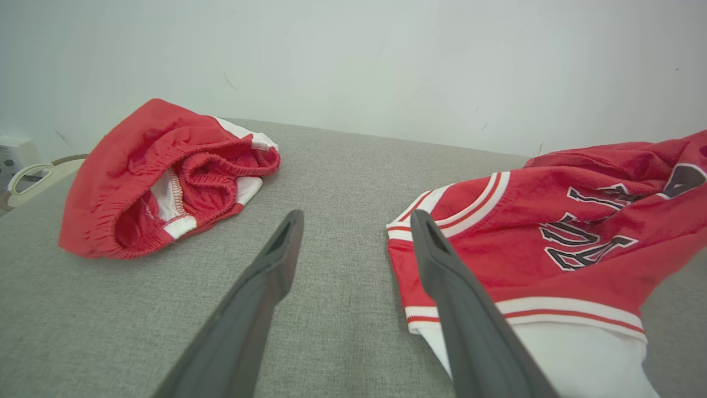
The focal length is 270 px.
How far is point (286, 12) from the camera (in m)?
0.48
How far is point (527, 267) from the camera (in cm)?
20.1
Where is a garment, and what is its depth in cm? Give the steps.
Location: (170, 172)
Edges: (104, 138), (206, 229)
Span in pixels = sqrt((206 - 104)^2 + (229 - 138)^2) = 137 px
True span ≈ 10.6 cm
Depth = focal length * true span / span in pixels = 270 * 10.6 / 137 = 20.9 cm
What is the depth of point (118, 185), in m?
0.18
